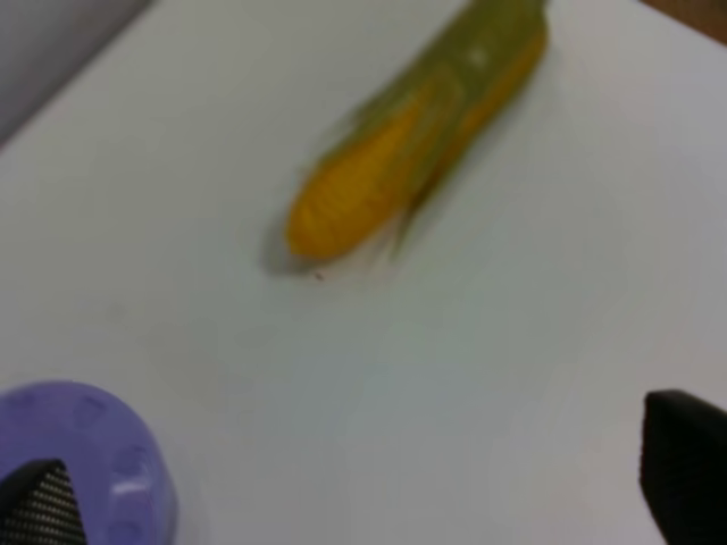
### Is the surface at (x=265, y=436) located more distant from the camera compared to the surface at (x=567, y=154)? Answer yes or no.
No

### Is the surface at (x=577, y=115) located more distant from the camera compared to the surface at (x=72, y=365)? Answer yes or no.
Yes

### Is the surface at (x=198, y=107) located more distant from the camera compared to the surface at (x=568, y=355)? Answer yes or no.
Yes

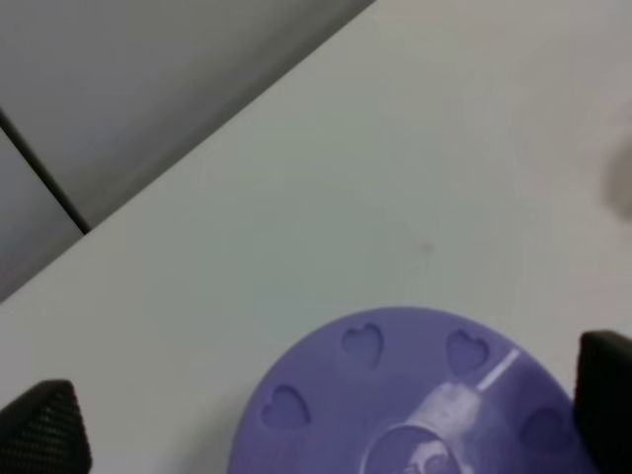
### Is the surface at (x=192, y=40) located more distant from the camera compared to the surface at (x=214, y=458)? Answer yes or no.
Yes

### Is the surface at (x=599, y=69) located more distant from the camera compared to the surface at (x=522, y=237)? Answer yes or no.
Yes

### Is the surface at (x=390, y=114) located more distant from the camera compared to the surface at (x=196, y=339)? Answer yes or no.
Yes

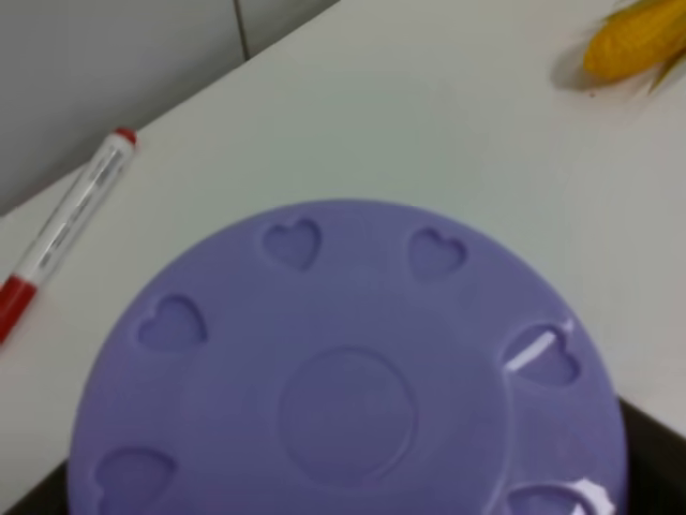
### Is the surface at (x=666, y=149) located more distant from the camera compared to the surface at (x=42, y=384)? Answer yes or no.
Yes

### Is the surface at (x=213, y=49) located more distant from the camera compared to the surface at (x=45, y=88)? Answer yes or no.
Yes

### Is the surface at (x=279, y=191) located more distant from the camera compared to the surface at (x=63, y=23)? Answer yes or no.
Yes

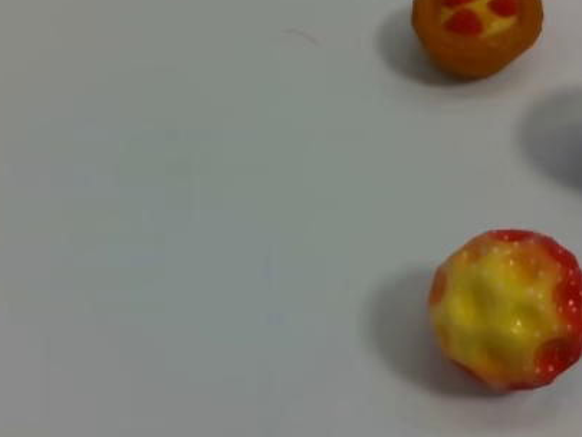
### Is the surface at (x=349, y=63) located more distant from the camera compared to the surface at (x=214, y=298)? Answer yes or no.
Yes

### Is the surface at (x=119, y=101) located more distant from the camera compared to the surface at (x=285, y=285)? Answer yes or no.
Yes

